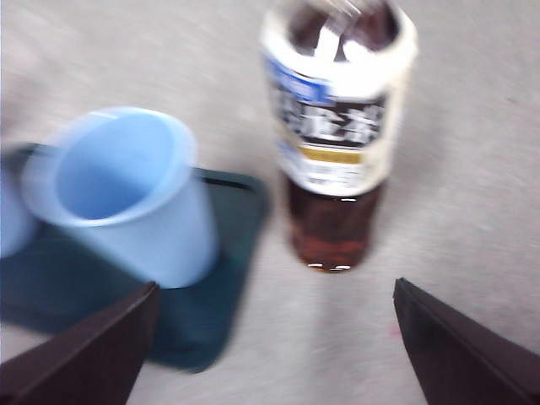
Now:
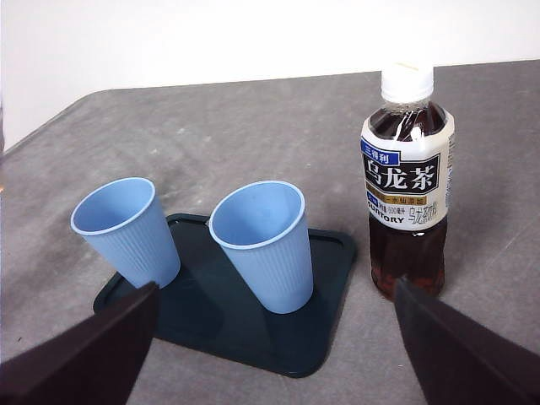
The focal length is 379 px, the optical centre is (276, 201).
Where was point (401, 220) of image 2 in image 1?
[327, 182]
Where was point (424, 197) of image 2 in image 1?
[363, 154]
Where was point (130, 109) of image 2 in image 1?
out of view
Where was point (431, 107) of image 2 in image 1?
[384, 6]
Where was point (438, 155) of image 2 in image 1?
[389, 93]
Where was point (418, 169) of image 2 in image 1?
[356, 111]
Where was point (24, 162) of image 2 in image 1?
out of view
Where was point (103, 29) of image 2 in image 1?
out of view
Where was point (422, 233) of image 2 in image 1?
[355, 198]
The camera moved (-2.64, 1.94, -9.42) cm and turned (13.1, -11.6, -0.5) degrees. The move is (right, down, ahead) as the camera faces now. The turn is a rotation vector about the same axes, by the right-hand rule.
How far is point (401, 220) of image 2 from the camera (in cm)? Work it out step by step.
Same point in image 1: (327, 182)
Lens distortion: small
Corrected for the turn = (327, 182) rotated by (-13.1, 11.6, 0.5) degrees = (410, 272)
Disparity in y = 272 − 220 = 52 px
Pixels from centre = 272 − 201 = 71 px
Depth = (focal length × move down − pixels from centre × move ahead) ÷ disparity = (379 × 1.94 − 71 × (-9.42)) ÷ 52 = (735.26 − (-668.82)) ÷ 52 = 1404.08 ÷ 52 = 27.0 cm
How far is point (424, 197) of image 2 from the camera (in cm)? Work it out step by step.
Same point in image 1: (363, 154)
Lens distortion: small
Corrected for the turn = (363, 154) rotated by (-13.1, 11.6, 0.5) degrees = (449, 242)
Disparity in y = 242 − 197 = 45 px
Pixels from centre = 242 − 201 = 41 px
Depth = (focal length × move down − pixels from centre × move ahead) ÷ disparity = (379 × 1.94 − 41 × (-9.42)) ÷ 45 = (735.26 − (-386.22)) ÷ 45 = 1121.48 ÷ 45 = 24.9 cm
